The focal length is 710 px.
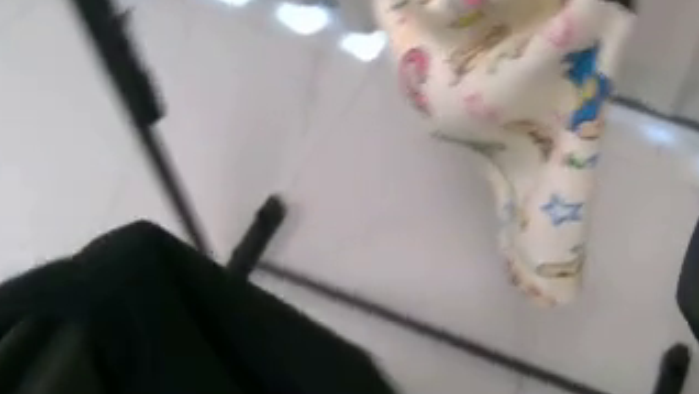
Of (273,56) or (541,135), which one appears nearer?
(541,135)

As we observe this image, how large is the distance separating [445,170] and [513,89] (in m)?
0.99

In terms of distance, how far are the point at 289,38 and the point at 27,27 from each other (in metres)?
0.59

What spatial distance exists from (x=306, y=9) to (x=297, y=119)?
11.90 inches

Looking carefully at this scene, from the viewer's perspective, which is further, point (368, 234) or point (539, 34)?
point (368, 234)

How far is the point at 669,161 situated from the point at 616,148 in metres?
0.10

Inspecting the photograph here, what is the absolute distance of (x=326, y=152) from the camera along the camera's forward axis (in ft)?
4.62

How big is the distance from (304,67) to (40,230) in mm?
618

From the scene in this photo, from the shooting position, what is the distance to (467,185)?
1343 mm

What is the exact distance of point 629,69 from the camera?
131.9 cm

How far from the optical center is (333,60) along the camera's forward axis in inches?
60.47

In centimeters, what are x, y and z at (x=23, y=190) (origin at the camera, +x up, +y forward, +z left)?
(1.3, 139.8, 63.3)

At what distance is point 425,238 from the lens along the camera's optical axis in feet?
4.23

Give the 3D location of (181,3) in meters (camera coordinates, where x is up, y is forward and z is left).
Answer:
(0.437, 1.658, 0.379)

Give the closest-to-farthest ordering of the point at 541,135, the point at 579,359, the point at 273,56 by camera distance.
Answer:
the point at 541,135
the point at 579,359
the point at 273,56

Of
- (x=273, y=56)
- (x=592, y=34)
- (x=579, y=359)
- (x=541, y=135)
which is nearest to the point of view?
(x=592, y=34)

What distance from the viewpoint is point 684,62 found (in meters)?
1.25

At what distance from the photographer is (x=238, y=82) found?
152.0 cm

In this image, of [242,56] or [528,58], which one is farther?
[242,56]

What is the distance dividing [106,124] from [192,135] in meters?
0.18

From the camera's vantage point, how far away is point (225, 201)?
1363 millimetres

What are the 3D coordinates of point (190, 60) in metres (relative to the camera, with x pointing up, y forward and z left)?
(0.292, 1.564, 0.341)

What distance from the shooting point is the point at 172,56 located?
157.5cm
